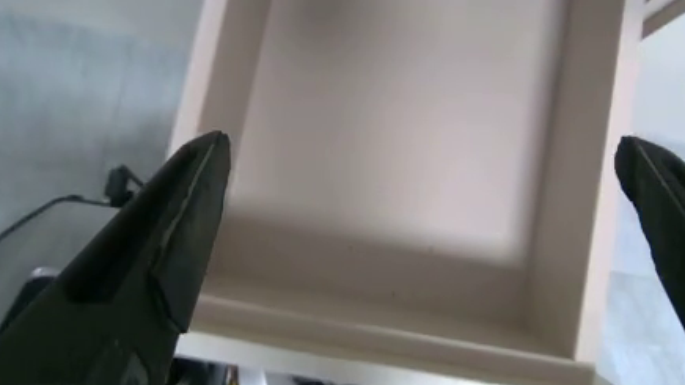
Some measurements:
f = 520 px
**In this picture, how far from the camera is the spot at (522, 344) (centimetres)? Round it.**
roughly 41 centimetres

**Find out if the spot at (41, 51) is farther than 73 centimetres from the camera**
yes

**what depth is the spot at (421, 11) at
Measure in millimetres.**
roughly 535 millimetres

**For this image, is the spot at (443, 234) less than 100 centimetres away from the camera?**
yes

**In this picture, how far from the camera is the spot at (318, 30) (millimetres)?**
roughly 537 millimetres

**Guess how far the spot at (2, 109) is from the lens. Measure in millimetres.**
roughly 942 millimetres

